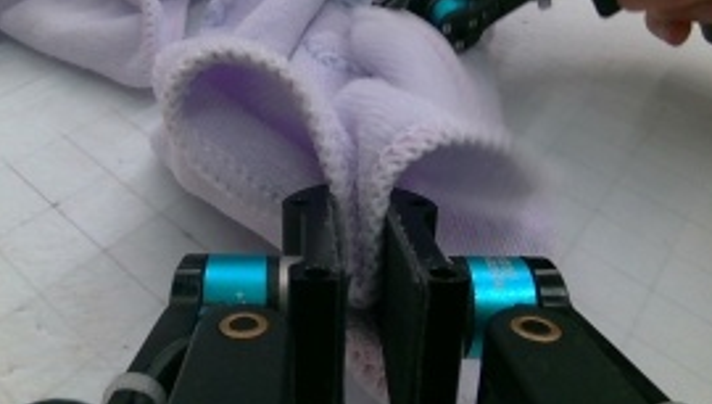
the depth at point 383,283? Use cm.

I'd say 10.0 centimeters.

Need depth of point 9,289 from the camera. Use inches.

It's roughly 5.3 inches from the lens.

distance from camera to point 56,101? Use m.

Somewhere near 0.188 meters.

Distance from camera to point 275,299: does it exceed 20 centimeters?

No.

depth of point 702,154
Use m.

I'd say 0.229 meters.

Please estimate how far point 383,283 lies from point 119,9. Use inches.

Around 6.3 inches.

